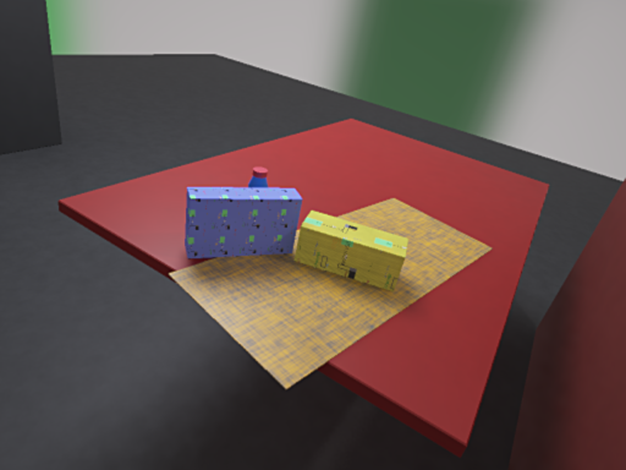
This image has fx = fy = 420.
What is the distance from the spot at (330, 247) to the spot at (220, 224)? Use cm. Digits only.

20.5

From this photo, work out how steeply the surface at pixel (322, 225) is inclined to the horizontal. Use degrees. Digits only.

2

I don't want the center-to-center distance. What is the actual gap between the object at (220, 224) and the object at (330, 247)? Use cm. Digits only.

1.1

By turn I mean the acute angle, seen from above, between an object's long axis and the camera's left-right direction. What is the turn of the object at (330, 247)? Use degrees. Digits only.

16

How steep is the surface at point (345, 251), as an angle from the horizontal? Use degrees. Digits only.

90

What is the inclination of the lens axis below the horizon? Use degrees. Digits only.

29

